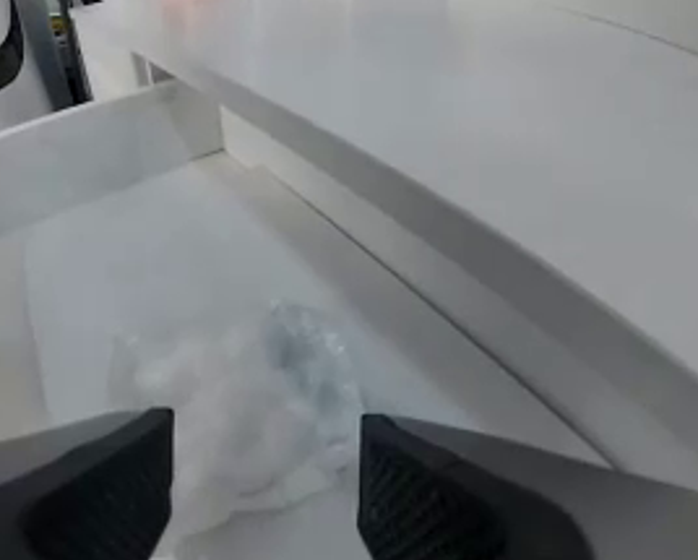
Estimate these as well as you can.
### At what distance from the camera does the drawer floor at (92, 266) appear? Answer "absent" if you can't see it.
22.8 cm

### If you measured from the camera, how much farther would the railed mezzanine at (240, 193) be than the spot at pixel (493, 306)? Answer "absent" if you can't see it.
absent

